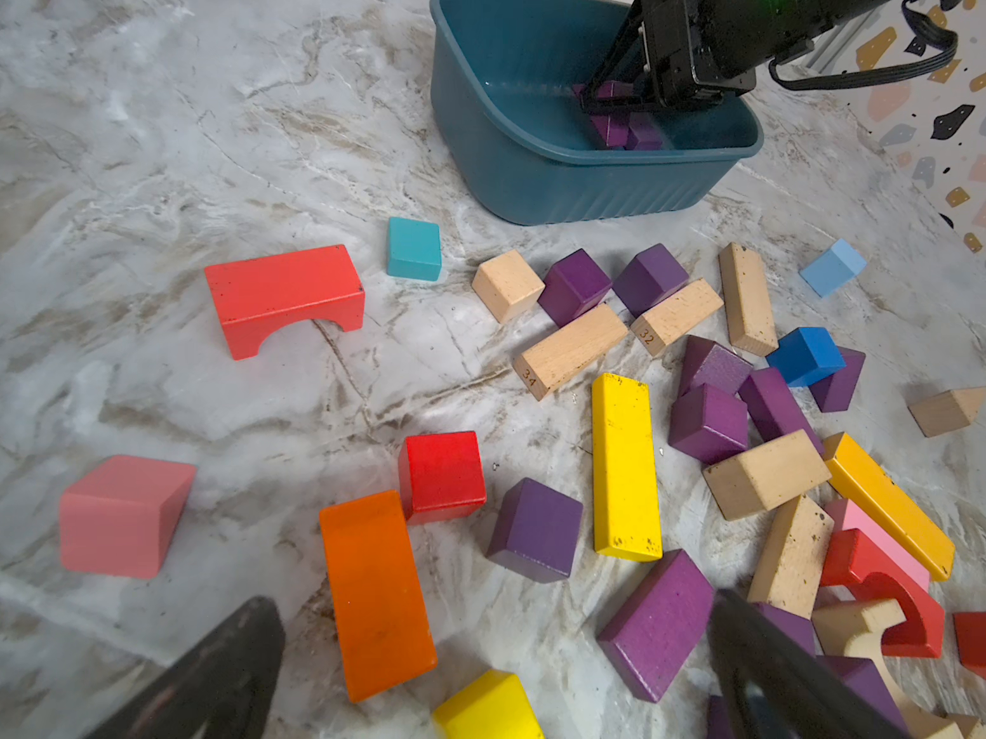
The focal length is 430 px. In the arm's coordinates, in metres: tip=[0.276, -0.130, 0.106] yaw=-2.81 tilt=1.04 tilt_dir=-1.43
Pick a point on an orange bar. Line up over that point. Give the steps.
Orange bar: pixel (376, 591)
Going straight down, the gripper lands at: (425, 623)
Error right in the image: about -0.023 m
Error up in the image: about 0.008 m
Image right, in the arm's axes = (cos(yaw), sin(yaw)) = (cos(-2.81), sin(-2.81)) = (-0.946, -0.326)
Image up, in the arm's axes = (-sin(yaw), cos(yaw)) = (0.326, -0.946)
Move = error right * image right + error up * image up = -0.023 * (-0.946, -0.326) + 0.008 * (0.326, -0.946) = (0.024, 0.000) m
Goal = tip + move = (0.276, -0.130) + (0.024, 0.000) = (0.300, -0.130) m
Distance to move = sqrt(0.024^2 + 0.000^2) = 0.024 m
Lined up before moving (within 0.02 m)? 0.024 >= 0.02, so no
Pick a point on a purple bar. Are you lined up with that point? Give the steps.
Purple bar: pixel (658, 623)
Going straight down, the gripper lands at: (425, 623)
Error right in the image: about 0.100 m
Error up in the image: about 0.001 m
Image right, in the arm's axes = (cos(yaw), sin(yaw)) = (cos(-2.81), sin(-2.81)) = (-0.946, -0.326)
Image up, in the arm's axes = (-sin(yaw), cos(yaw)) = (0.326, -0.946)
Move = error right * image right + error up * image up = 0.100 * (-0.946, -0.326) + 0.001 * (0.326, -0.946) = (-0.094, -0.034) m
Goal = tip + move = (0.276, -0.130) + (-0.094, -0.034) = (0.182, -0.164) m
Distance to move = sqrt((-0.094)^2 + (-0.034)^2) = 0.100 m
Lined up (within 0.02 m)? 0.100 >= 0.02, so no
